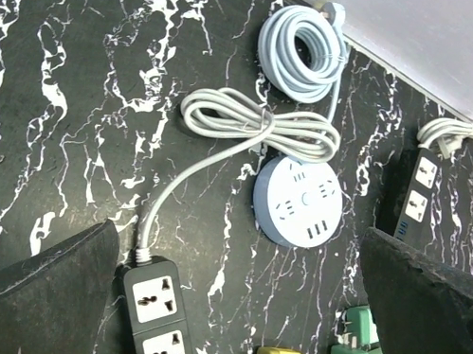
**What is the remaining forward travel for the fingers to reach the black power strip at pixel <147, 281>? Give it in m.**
0.081 m

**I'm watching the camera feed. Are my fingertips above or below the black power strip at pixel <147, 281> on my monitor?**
above

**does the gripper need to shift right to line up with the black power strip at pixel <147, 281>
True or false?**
false

